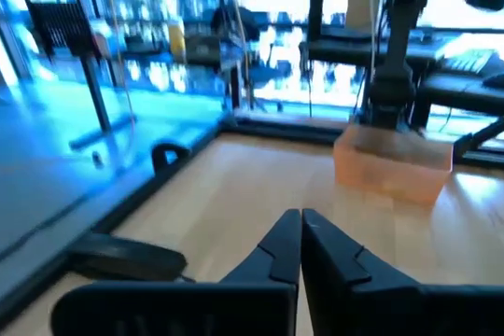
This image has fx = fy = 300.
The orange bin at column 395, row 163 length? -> 18.3 cm
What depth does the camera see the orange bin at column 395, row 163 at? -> 48.3 cm
